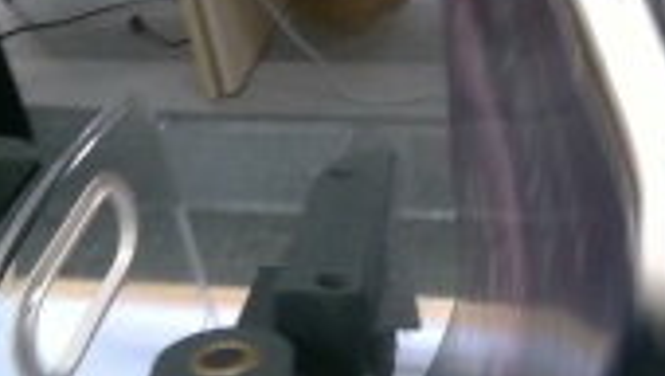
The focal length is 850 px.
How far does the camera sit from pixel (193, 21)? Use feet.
It's roughly 5.6ft from the lens.
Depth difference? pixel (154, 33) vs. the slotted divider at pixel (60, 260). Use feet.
Looks like 5.9ft.
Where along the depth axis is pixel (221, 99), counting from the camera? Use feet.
5.9ft, roughly.
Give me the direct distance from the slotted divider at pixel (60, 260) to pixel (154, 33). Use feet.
About 6.1ft apart.
